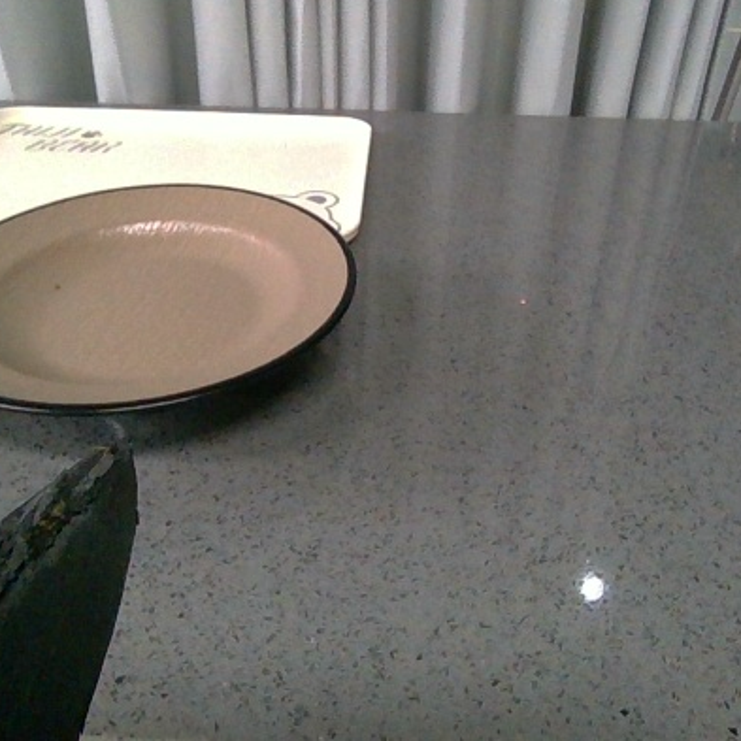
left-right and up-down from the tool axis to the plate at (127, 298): Left: 14.2 centimeters, down: 14.2 centimeters.
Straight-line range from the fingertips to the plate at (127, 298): 35.1 centimeters.
